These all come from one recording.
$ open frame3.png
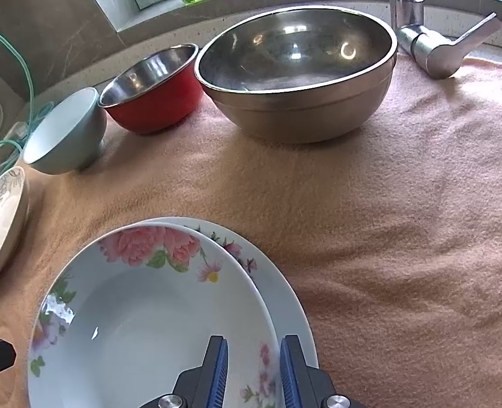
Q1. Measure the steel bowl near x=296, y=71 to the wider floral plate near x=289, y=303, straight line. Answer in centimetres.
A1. around 19 centimetres

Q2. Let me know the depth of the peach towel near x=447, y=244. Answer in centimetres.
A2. around 16 centimetres

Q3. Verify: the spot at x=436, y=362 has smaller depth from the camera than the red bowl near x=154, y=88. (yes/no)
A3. yes

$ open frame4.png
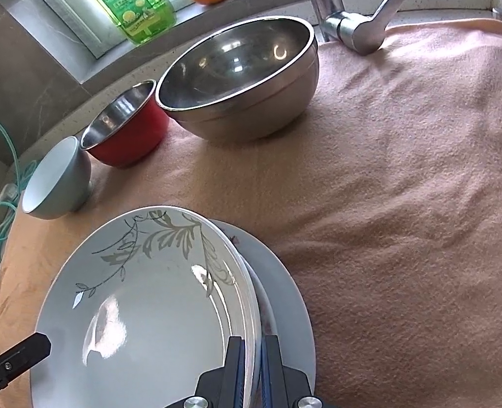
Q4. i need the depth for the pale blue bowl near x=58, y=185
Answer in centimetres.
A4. around 28 centimetres

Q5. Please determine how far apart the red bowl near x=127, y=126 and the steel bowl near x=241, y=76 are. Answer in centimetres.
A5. around 12 centimetres

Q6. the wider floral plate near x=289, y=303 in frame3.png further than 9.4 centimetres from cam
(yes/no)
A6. yes

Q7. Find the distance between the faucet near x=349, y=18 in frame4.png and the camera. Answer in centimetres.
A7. around 28 centimetres

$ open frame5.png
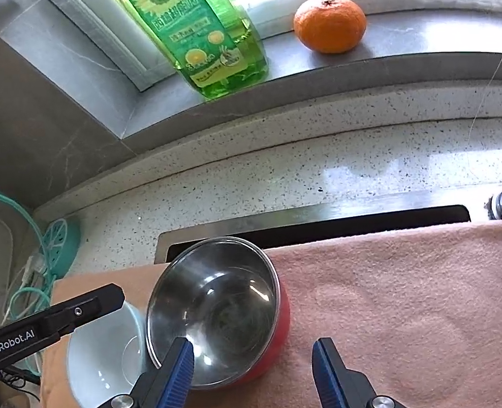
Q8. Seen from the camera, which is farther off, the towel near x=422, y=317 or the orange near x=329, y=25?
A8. the orange

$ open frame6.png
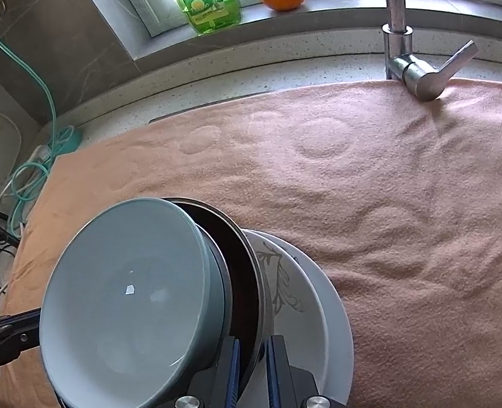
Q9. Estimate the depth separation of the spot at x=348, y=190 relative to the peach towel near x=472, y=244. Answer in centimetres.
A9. around 6 centimetres

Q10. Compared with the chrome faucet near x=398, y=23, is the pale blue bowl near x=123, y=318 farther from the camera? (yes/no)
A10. no

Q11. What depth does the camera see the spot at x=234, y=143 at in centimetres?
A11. around 34 centimetres

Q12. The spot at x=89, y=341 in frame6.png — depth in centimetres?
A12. around 13 centimetres

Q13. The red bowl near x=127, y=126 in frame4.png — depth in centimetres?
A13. around 28 centimetres

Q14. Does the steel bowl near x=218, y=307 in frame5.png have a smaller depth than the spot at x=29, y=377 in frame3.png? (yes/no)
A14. no

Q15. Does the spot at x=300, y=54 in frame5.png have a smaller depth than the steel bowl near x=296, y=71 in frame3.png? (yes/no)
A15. no

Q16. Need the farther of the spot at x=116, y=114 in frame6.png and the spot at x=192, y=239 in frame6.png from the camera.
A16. the spot at x=116, y=114 in frame6.png

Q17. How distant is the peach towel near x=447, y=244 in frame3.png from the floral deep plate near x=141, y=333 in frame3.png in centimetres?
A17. around 20 centimetres

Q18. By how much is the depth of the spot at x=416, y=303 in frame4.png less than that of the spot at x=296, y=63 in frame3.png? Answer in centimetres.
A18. 9 centimetres

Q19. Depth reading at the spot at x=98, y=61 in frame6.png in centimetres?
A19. around 52 centimetres

